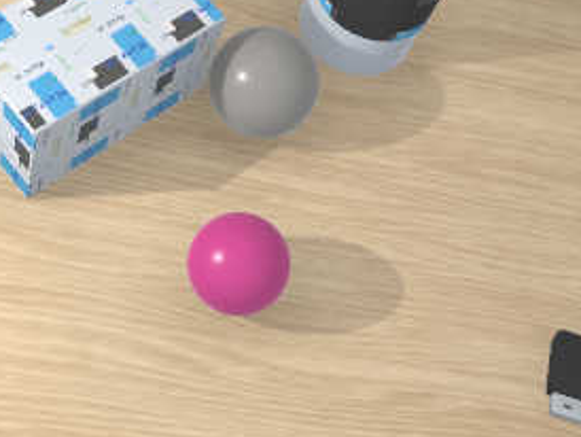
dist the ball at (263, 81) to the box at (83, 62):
10.4 centimeters.
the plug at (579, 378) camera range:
68.5 centimeters.
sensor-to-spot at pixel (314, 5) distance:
72.6 centimeters.
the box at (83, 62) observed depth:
61.5 centimeters.
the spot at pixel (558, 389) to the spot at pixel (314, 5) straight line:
26.9 centimeters.
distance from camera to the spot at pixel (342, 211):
70.4 centimeters.
